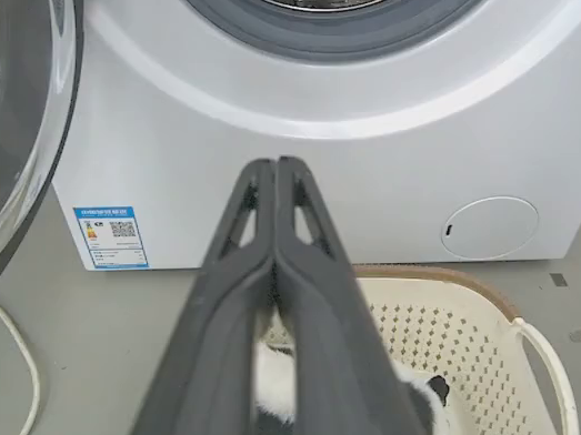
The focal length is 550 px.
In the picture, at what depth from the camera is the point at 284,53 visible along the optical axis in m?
0.499

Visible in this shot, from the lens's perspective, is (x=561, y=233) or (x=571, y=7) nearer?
(x=571, y=7)

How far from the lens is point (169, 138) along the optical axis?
542 millimetres

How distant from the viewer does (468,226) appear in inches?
25.51

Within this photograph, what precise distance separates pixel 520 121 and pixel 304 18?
238mm

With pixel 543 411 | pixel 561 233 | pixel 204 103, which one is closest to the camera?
pixel 543 411

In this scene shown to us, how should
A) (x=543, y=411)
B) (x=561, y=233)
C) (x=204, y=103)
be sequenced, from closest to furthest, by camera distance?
1. (x=543, y=411)
2. (x=204, y=103)
3. (x=561, y=233)

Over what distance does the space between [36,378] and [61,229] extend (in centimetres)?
23.2

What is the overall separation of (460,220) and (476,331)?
5.68 inches

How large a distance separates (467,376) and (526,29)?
345 mm

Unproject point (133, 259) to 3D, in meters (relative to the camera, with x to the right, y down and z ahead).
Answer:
(-0.193, 0.050, 0.678)

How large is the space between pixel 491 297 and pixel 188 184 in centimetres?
32.4

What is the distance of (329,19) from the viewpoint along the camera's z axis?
49.2 centimetres

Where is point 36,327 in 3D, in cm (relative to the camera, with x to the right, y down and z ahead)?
(-30.8, 13.2, 67.6)

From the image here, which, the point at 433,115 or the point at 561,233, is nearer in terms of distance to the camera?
the point at 433,115

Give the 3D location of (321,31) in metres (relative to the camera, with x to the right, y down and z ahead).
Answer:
(0.028, -0.174, 0.493)

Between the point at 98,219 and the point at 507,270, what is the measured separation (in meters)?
0.517

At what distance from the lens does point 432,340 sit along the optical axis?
22.68 inches

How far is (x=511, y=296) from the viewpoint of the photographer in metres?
0.697

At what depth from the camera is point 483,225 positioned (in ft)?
2.126

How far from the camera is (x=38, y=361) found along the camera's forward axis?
645 millimetres

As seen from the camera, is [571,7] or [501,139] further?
[501,139]

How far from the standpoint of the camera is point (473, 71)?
511 mm
